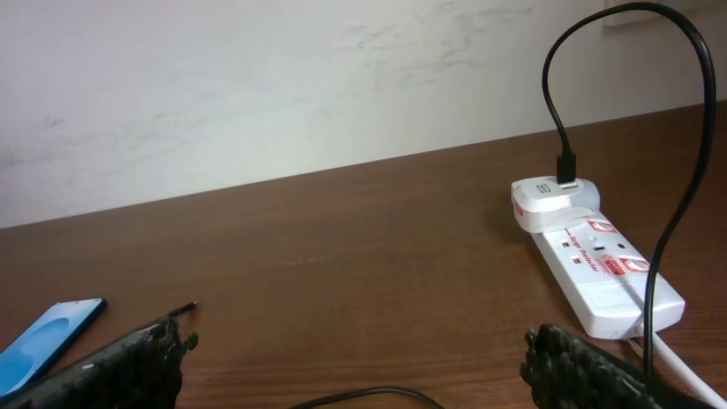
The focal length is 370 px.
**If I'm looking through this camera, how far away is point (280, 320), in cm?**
roughly 34.7 cm

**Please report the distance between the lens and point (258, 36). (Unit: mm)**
roughly 543 mm

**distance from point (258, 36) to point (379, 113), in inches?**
roughly 8.4 in

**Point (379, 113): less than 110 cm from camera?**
yes

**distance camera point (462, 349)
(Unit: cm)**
roughly 28.1 cm

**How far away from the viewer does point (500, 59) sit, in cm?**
roughly 54.4 cm

